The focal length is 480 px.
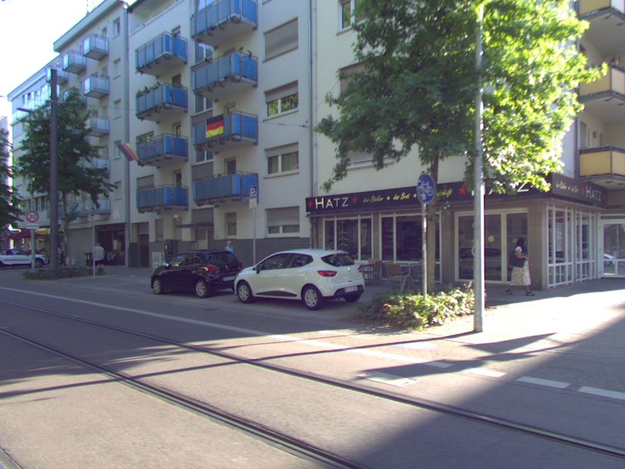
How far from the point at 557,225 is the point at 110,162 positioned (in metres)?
30.6

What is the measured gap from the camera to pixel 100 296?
1813cm

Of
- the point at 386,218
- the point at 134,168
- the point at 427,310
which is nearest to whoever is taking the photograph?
the point at 427,310

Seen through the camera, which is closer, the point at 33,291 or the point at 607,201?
the point at 607,201

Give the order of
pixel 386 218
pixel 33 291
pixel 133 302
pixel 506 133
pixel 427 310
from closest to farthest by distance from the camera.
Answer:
pixel 506 133 < pixel 427 310 < pixel 133 302 < pixel 386 218 < pixel 33 291

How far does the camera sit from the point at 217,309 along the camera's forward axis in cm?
1337

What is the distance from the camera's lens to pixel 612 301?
38.8ft

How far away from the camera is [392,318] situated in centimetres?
974

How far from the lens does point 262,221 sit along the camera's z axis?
23.3 m

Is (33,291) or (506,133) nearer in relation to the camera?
(506,133)

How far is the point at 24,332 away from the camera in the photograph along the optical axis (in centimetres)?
964

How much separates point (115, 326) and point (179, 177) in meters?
20.8

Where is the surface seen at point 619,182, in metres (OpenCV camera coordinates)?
(10.49, -1.75, 15.73)

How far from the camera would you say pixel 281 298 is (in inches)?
487

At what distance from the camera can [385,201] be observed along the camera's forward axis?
1730 cm

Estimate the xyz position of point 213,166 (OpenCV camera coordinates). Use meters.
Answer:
(-5.28, -3.56, 26.32)

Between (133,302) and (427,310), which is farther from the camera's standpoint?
(133,302)

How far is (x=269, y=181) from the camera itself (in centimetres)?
2283

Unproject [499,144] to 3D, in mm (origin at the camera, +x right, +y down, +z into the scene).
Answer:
(3521, -1655, 8846)

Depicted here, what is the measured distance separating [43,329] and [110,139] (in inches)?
1108

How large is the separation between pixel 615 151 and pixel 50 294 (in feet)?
68.7

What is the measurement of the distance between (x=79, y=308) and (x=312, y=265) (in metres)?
6.88

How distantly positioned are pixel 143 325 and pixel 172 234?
19.8m
